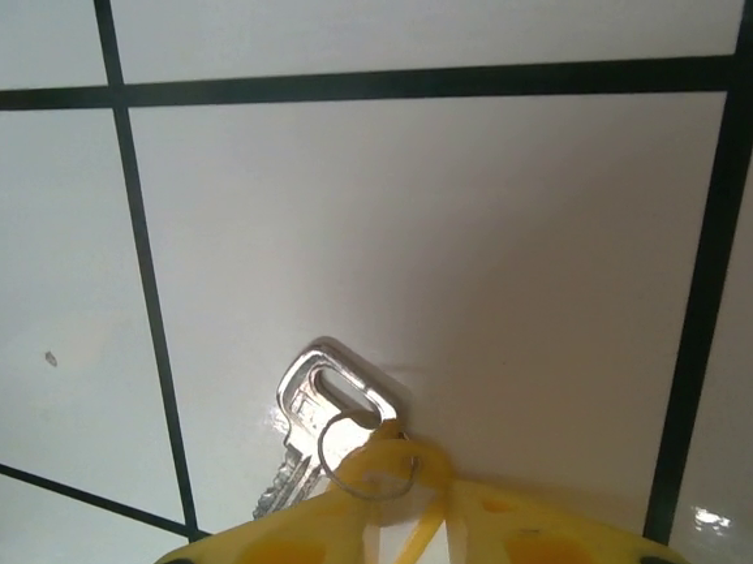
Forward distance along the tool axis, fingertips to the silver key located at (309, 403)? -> 1.4cm
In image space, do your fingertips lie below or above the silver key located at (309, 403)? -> below
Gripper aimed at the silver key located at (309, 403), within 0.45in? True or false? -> false
